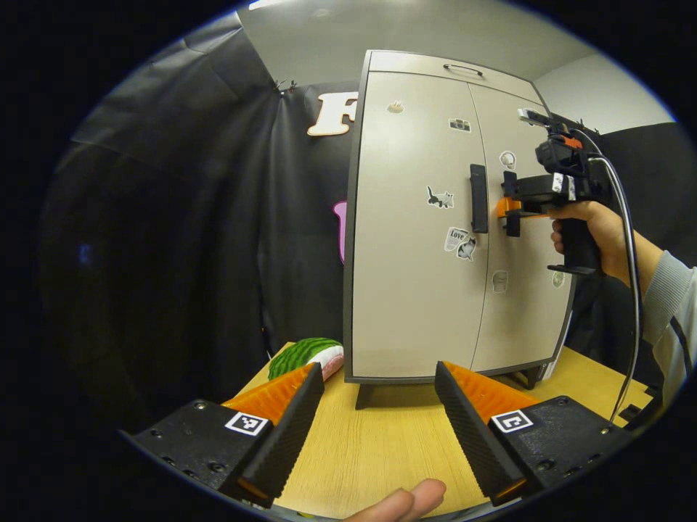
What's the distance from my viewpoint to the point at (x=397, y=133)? 380 millimeters
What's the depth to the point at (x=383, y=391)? 510 millimeters
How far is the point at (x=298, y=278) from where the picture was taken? 846 millimeters
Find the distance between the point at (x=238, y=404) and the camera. 84 millimeters
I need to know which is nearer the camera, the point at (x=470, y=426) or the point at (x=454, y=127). the point at (x=470, y=426)
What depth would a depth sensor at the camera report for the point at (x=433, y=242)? 385 millimeters
